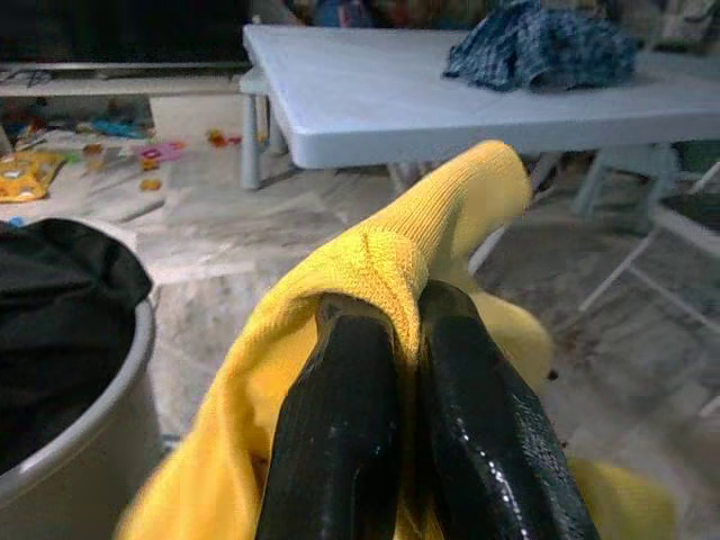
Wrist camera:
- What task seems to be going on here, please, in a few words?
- Picking up and moving laundry
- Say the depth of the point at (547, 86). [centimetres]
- 69.0 cm
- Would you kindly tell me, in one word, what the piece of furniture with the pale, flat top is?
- Table
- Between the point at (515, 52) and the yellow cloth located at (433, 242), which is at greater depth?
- the point at (515, 52)
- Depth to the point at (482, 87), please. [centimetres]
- 69.1 cm
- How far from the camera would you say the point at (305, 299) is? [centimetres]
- 9.0 cm
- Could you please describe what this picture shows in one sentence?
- A gripper with two black fingers holds up a piece of yellow fabric in a cluttered room, with a pale table, a bin-like container holding dark fabric, and colourful items scattered on the floor.
